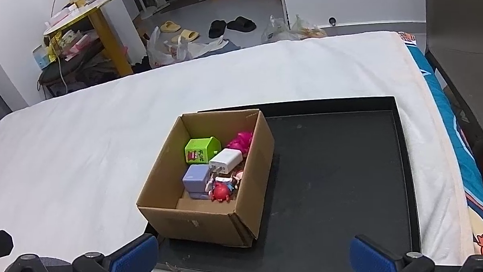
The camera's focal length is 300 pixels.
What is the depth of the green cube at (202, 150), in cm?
55.1
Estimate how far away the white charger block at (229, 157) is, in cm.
51.2
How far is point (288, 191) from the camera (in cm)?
49.2
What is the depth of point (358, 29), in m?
1.611
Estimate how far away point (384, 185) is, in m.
0.455
